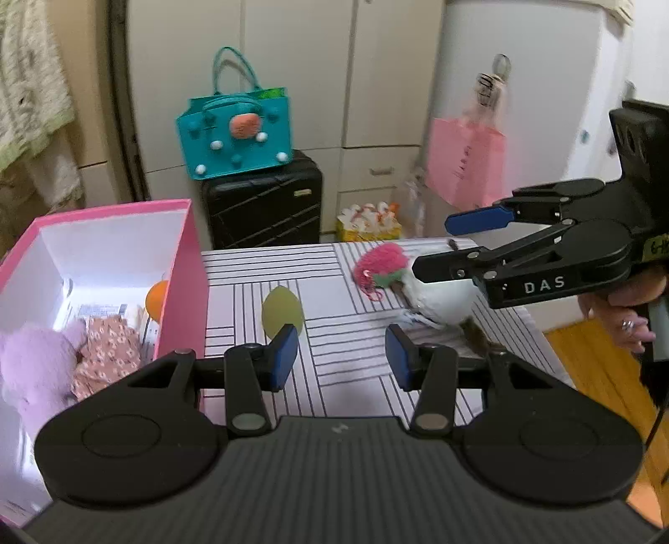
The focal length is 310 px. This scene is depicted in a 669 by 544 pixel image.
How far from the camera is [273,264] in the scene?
357mm

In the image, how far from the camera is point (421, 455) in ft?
0.158

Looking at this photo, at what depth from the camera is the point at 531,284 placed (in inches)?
4.94

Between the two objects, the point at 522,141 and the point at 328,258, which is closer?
the point at 328,258

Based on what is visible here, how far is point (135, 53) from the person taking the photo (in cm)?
59.0

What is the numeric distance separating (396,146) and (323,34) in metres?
0.513

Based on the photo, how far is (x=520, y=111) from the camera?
0.667 metres

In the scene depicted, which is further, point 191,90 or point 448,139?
point 448,139

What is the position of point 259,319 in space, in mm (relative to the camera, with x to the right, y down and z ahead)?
(-76, 60, 295)

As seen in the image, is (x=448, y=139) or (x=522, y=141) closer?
(x=522, y=141)

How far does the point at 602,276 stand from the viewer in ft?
0.335

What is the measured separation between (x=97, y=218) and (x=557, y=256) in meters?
0.358

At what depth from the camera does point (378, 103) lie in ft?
3.234

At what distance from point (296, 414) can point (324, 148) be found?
3.118 feet

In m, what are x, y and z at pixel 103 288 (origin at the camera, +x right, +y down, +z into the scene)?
(-0.267, 0.035, 0.283)

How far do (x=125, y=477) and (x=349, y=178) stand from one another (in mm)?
1166

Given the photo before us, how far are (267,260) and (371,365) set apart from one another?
17.3cm

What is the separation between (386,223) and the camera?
119.6 centimetres

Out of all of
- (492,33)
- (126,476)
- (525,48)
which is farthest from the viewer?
(492,33)

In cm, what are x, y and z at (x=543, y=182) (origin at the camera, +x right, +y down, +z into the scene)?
(51.9, -19.1, 64.6)

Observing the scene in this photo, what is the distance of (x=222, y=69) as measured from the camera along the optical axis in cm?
73.6

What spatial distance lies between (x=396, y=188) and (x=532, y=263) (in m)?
1.162

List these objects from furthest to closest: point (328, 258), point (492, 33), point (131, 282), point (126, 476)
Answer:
point (492, 33) → point (328, 258) → point (131, 282) → point (126, 476)
